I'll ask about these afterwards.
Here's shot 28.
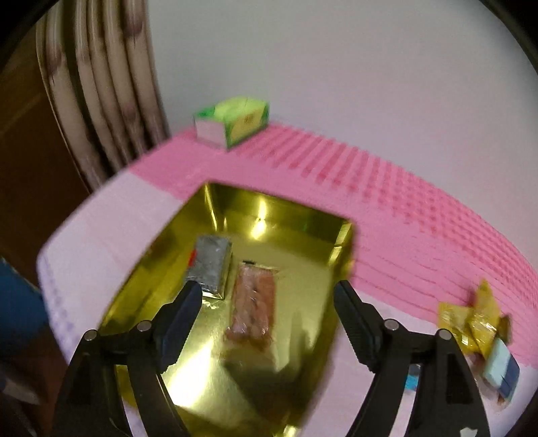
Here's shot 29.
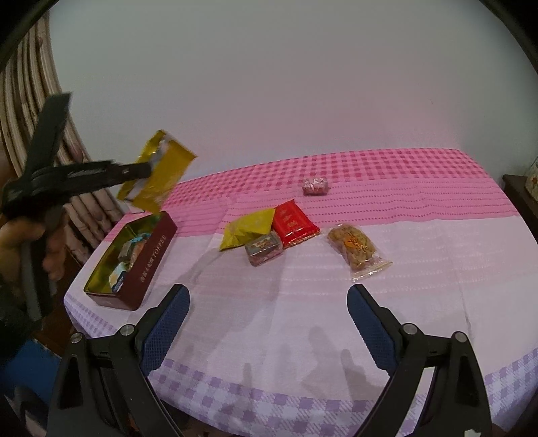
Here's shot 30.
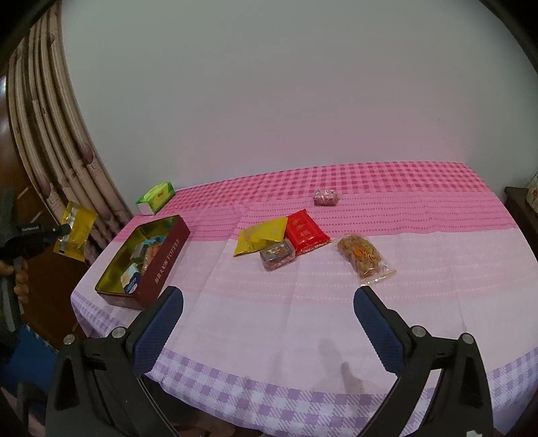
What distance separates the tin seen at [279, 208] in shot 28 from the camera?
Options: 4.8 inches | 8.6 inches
8.6 inches

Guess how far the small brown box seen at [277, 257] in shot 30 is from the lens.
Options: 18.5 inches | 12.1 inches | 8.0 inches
12.1 inches

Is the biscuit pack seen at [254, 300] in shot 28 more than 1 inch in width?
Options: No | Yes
Yes

